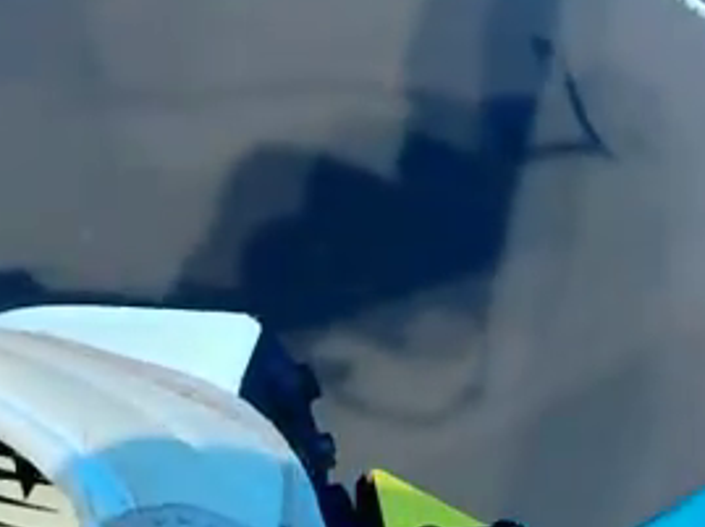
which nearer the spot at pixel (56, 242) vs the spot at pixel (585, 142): The spot at pixel (56, 242).
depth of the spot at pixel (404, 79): 36 cm.
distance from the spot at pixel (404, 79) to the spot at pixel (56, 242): 26 cm.
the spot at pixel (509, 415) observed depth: 36 cm.
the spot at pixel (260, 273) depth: 35 cm.
